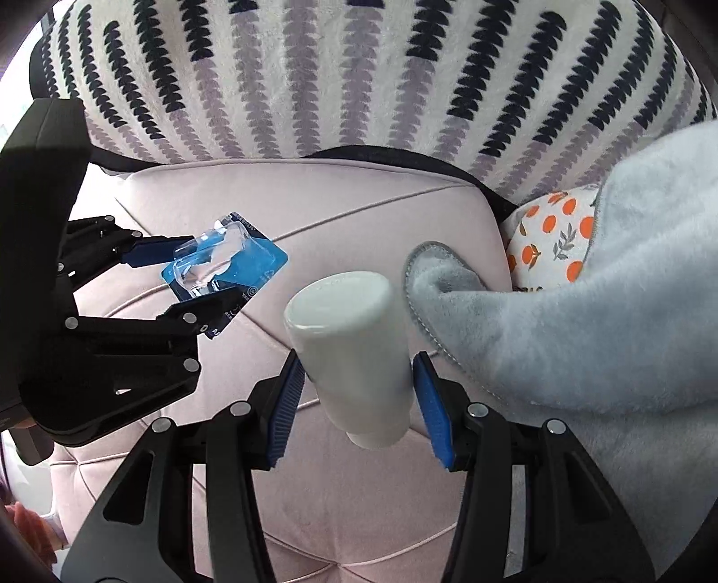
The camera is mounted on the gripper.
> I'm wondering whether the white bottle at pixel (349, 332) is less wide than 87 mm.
Yep.
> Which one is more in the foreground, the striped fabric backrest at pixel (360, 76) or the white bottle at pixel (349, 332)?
The white bottle, by the look of it.
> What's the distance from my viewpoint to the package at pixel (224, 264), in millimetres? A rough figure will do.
173 mm or so.
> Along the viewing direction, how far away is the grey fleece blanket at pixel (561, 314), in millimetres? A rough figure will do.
101 mm from the camera.
